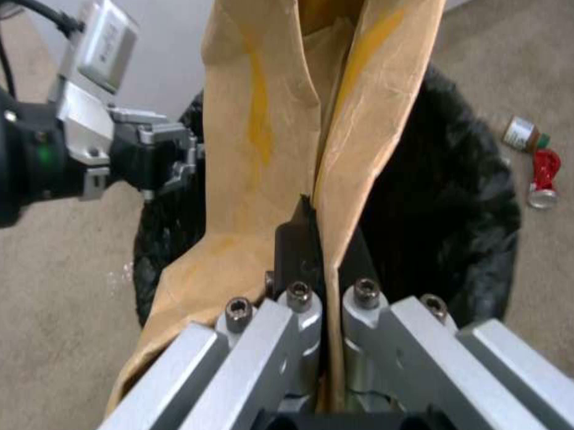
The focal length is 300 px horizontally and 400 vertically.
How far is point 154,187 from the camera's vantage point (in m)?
0.236

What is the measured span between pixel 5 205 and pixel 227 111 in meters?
0.139

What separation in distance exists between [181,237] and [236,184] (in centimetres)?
11.5

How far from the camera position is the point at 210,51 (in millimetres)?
178

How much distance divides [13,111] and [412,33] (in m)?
0.221

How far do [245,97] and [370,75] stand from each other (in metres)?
0.079

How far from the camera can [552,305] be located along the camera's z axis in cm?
57.9

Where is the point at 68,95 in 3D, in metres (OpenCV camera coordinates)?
(-0.146, -0.060, 0.199)

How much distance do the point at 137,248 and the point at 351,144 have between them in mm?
210

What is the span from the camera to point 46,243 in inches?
28.94

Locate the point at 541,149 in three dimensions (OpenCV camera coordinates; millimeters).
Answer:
(608, -117, 716)

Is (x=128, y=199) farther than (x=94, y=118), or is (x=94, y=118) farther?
(x=128, y=199)

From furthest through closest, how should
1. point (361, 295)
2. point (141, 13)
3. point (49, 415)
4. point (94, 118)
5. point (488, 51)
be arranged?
point (488, 51)
point (141, 13)
point (49, 415)
point (94, 118)
point (361, 295)

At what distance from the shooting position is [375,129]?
11.5 cm

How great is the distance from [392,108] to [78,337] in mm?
723

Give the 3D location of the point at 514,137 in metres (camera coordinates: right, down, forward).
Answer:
(0.574, -0.146, 0.754)

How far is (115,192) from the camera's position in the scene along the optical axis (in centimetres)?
79.8

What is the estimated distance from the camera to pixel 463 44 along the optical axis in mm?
1028

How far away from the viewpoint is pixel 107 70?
21.2 centimetres

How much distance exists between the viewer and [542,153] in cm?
70.8

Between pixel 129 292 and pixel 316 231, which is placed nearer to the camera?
pixel 316 231

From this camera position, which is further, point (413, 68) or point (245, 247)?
point (245, 247)

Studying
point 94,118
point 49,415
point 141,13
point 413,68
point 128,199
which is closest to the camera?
point 413,68
